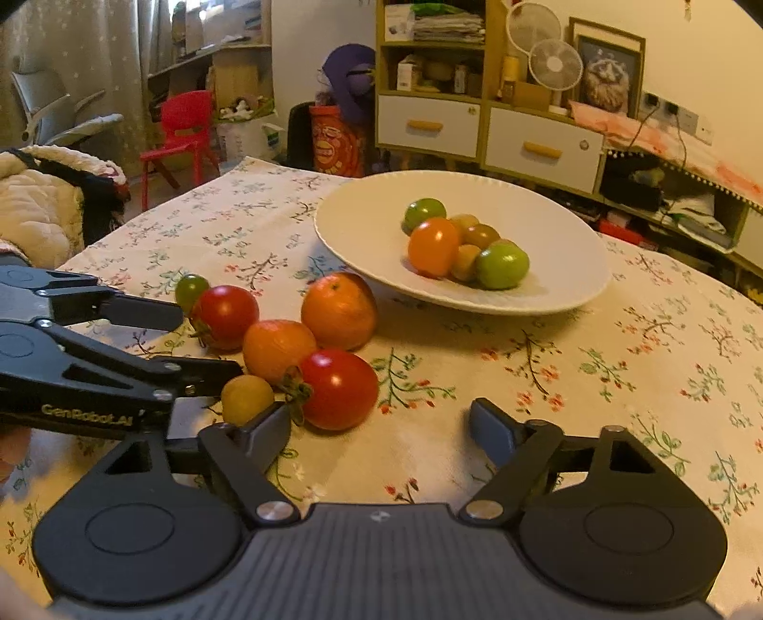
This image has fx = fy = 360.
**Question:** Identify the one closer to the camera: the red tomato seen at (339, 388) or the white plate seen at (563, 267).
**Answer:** the red tomato

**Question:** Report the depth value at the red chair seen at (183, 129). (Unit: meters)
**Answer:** 1.314 m

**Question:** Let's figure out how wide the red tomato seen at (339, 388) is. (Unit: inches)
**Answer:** 1.1 in

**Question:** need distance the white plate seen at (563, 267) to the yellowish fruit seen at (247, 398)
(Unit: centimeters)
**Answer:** 21.5 cm

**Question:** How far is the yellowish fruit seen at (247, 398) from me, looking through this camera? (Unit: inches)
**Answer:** 5.4 in

